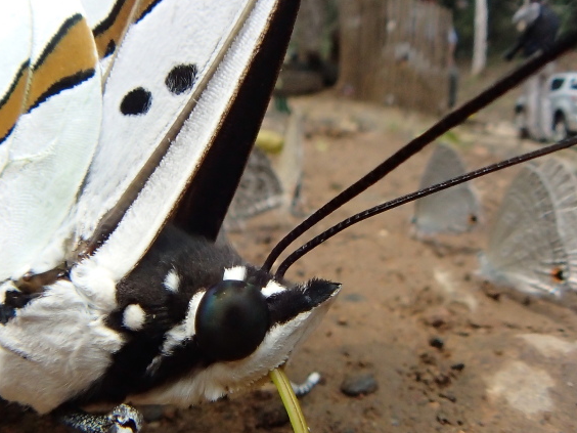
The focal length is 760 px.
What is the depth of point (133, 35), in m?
0.062
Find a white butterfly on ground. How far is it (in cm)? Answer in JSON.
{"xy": [541, 233], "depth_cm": 9.6}
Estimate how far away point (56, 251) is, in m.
0.062
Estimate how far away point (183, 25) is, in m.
0.061
